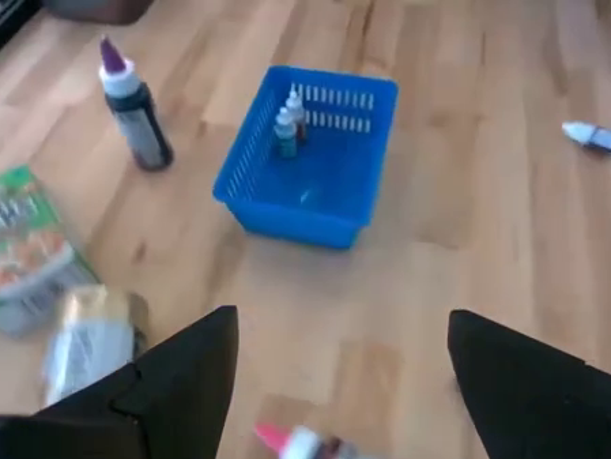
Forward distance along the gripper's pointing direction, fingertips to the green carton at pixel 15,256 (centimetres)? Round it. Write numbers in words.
Nineteen centimetres.
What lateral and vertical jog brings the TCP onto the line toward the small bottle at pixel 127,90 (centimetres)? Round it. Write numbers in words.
Fifteen centimetres to the left; five centimetres up.
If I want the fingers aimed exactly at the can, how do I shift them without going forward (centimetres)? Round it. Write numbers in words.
Thirteen centimetres to the left; eight centimetres down.
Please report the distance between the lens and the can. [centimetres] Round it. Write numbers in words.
Twenty-six centimetres.
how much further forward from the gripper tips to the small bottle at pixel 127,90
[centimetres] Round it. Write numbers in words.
Twenty-six centimetres.
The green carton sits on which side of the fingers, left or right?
Left.
